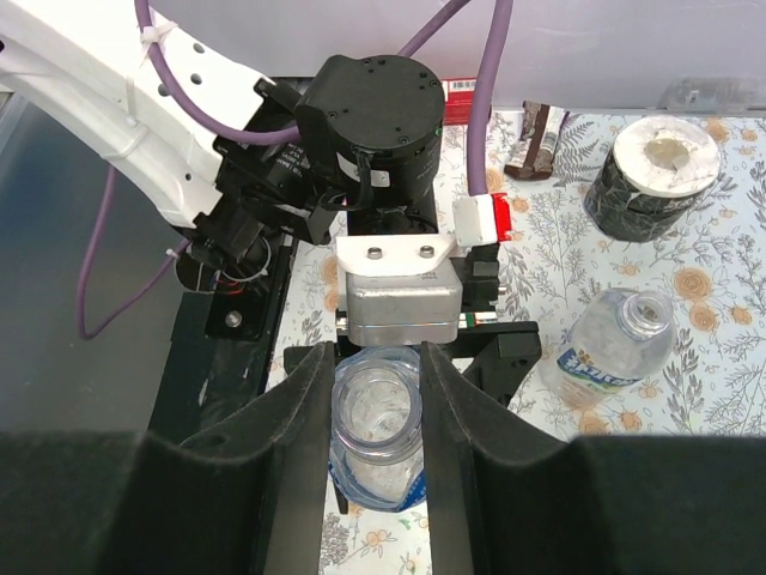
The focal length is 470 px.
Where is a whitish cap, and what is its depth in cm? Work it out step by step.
Location: (666, 155)
Opposite edges: (614, 157), (719, 157)
Size in pixels = 719 - 614 = 105 px
Physical size ≈ 10.0 cm
Depth = focal length * physical size / size in pixels = 470 * 10.0 / 105 = 44.8 cm
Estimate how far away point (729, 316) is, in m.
0.499
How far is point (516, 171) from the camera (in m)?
0.589
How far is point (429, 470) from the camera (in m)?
0.111
